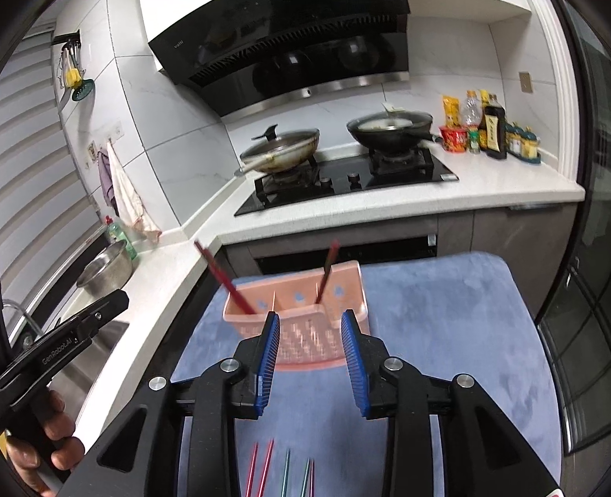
Question: is the blue mat at (446,329) more distant from the lens than the surface at (428,248)
Yes or no?
Answer: No

Question: Check whether the distance from the camera to the pink utensil holder at (304,341) is below 0.6 meters. Yes or no?
Answer: Yes

Question: How far does the surface at (405,97) lie from the point of view of this shot?
Answer: Estimated at 0.889 meters.

Question: Which of the surface at (283,246) and the surface at (194,280) is the camera farther from?
Answer: The surface at (283,246) is the farther one.

Question: Length of the straight line joining the pink utensil holder at (304,341) and the blue mat at (446,329)?
Answer: Around 0.235 meters.

